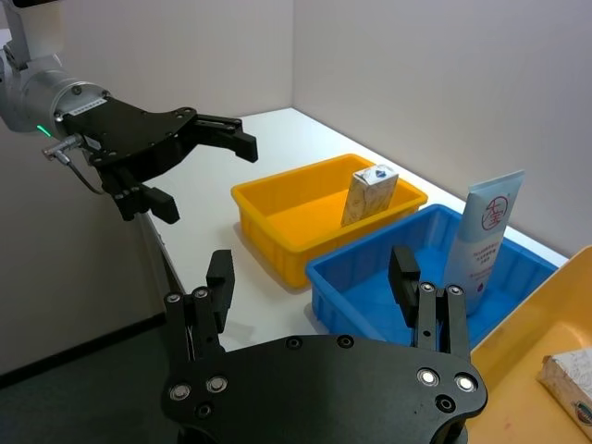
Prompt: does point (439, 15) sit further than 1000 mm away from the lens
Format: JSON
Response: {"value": false}

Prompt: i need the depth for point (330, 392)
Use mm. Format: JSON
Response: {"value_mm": 110}

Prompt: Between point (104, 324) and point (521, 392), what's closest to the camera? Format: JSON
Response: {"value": "point (521, 392)"}

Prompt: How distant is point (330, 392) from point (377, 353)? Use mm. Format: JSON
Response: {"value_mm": 21}

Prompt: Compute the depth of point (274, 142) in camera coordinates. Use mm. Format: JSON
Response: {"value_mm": 844}

